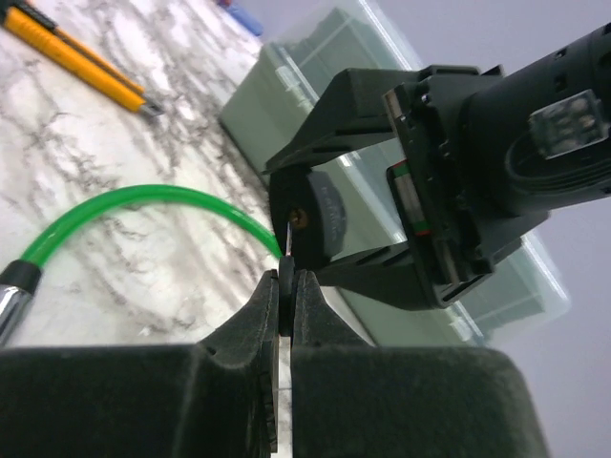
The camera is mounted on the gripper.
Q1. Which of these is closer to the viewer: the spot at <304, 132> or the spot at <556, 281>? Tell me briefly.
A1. Pretty sure it's the spot at <304, 132>.

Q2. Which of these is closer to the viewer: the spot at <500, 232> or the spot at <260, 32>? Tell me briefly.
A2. Pretty sure it's the spot at <500, 232>.

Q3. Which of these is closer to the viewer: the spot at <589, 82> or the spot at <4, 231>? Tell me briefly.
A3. Pretty sure it's the spot at <589, 82>.

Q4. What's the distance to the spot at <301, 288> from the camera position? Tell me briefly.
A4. 0.12 metres or so.

